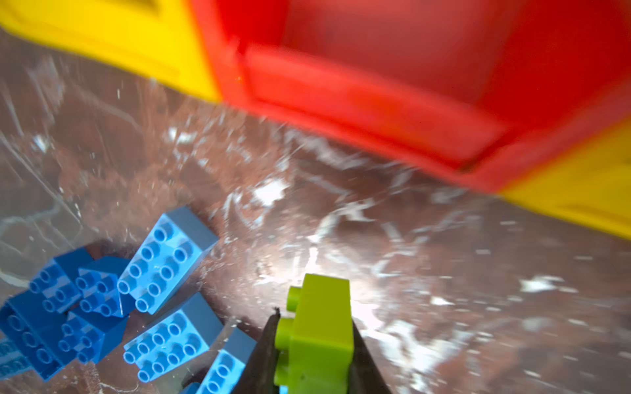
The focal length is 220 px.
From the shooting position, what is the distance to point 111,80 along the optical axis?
0.462 feet

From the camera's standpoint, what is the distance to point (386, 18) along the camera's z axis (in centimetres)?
10.6

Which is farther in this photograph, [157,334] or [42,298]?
[42,298]

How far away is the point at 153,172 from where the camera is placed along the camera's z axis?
0.149 metres

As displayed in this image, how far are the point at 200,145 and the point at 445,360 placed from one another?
200mm

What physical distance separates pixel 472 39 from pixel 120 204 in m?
0.229

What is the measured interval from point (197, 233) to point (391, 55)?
143 millimetres

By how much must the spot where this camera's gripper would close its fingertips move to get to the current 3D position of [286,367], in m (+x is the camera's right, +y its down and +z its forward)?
(-0.006, 0.004, -0.018)

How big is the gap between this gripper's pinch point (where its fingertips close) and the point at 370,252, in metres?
0.059

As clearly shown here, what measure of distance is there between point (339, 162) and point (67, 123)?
18.7 centimetres

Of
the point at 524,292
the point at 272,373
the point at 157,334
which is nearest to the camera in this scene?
the point at 272,373

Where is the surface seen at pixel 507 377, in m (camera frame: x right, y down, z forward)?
(0.123, 0.102, 0.135)

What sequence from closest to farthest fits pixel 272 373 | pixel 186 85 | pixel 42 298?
pixel 272 373, pixel 186 85, pixel 42 298

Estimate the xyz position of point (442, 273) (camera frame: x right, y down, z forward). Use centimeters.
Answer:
(7.9, 4.1, 12.9)

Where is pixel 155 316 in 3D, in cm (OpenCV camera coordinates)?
(-11.9, 8.7, 17.5)

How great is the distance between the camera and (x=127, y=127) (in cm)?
14.6

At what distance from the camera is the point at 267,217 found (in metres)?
0.142

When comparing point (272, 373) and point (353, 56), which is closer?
point (272, 373)

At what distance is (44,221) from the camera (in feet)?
0.575

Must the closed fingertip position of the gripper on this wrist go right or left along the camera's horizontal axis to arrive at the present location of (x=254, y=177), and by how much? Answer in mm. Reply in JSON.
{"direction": "left", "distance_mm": 32}

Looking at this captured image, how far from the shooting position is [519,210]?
0.380 feet

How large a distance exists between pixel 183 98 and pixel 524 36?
0.547ft

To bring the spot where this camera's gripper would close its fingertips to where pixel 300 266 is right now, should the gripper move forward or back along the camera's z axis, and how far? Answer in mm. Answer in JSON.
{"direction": "forward", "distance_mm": 50}

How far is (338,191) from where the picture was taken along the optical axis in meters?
0.130

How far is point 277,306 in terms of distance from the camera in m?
0.153

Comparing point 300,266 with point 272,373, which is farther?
point 300,266

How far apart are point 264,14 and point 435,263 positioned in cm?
14.6
